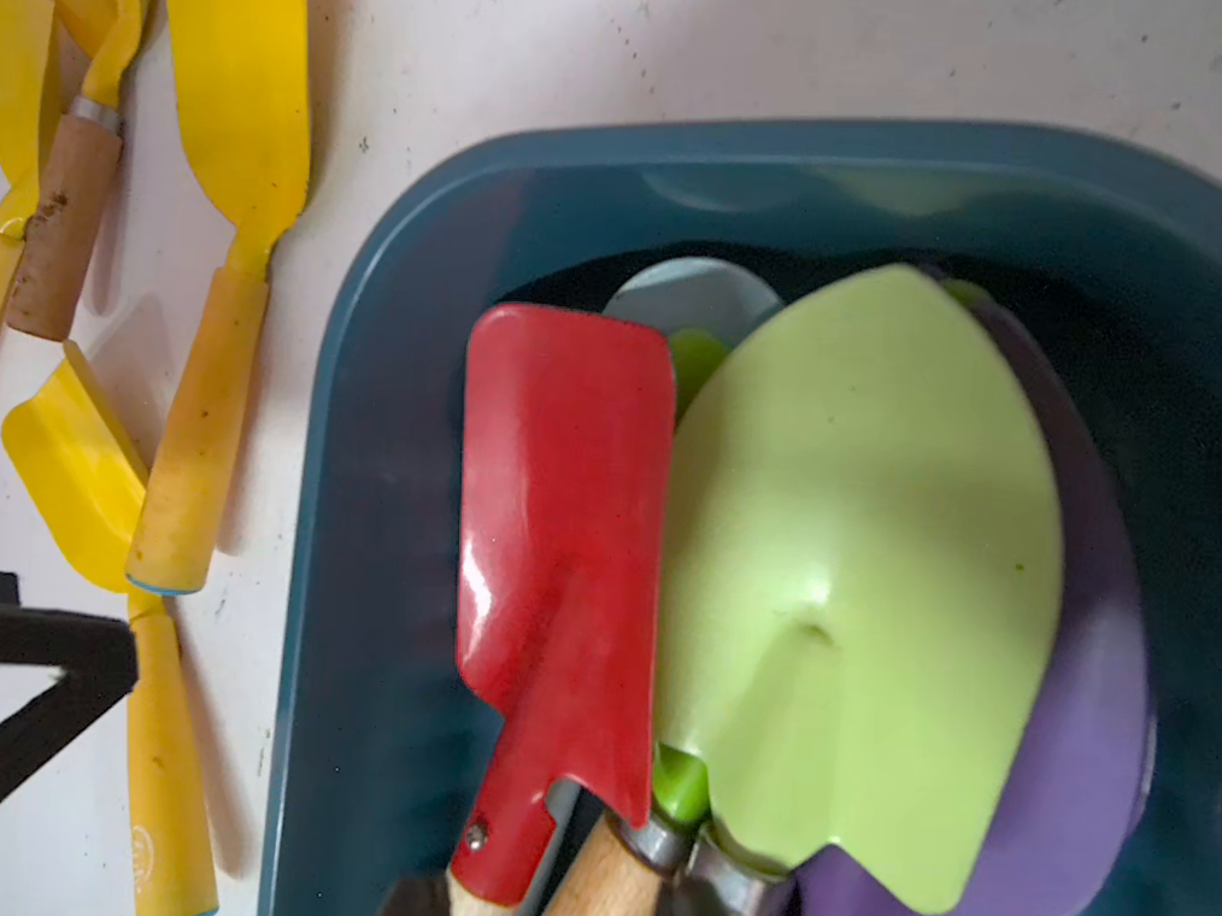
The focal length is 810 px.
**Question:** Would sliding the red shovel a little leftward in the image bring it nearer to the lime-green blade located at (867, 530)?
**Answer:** no

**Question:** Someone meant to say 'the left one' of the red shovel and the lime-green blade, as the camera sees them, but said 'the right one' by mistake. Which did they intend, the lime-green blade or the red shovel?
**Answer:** the red shovel

